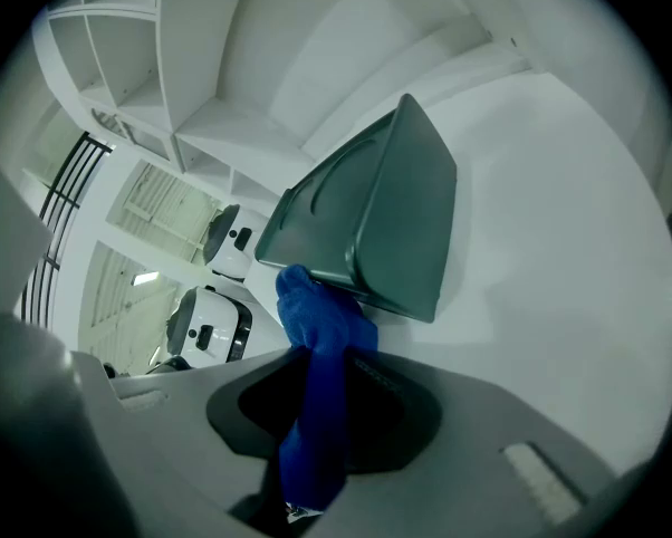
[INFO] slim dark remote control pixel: No slim dark remote control in view
[INFO] the surface at (415, 284) range from camera: 9.0 cm
